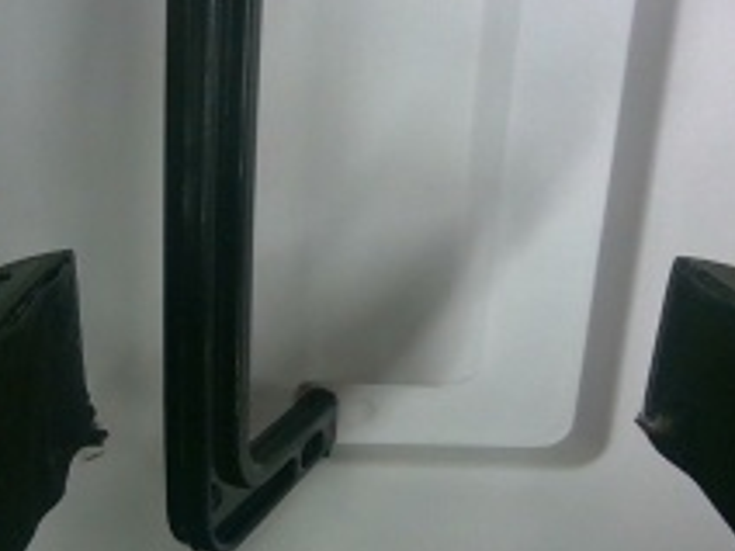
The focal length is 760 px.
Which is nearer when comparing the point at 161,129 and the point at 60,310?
the point at 60,310

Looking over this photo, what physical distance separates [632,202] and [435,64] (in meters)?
0.044

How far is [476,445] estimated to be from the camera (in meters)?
0.151

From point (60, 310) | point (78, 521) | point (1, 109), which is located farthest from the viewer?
point (78, 521)

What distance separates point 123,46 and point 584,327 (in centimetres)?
9.9

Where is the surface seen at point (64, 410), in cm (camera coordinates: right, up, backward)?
(-3.8, -1.7, -9.1)

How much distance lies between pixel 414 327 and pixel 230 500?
0.166 feet

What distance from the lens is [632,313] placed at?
0.480 feet

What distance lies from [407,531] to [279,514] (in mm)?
26

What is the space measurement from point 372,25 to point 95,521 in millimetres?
108

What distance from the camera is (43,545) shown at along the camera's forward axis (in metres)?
0.145

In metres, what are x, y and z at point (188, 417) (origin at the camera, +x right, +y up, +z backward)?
(-0.023, -0.018, -0.096)

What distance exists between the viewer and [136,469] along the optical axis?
0.472 feet

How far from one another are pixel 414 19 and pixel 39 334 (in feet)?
0.271

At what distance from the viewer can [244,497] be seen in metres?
0.112

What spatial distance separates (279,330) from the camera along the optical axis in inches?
5.51

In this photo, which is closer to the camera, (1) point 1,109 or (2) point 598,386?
(1) point 1,109

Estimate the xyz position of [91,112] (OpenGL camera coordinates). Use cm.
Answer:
(-4.8, 2.8, -12.7)

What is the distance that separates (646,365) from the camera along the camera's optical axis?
0.487 feet

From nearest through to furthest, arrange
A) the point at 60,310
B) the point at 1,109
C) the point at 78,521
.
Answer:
the point at 60,310, the point at 1,109, the point at 78,521

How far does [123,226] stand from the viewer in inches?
5.21

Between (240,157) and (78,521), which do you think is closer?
(240,157)

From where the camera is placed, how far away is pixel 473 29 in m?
0.132
